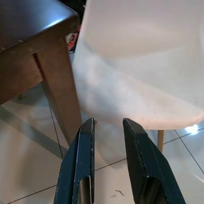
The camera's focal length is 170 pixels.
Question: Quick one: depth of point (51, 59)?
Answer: 200mm

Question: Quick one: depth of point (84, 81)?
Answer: 519mm

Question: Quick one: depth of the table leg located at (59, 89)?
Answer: 239mm

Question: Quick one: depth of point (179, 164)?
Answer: 790mm

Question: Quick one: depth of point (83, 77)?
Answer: 527mm

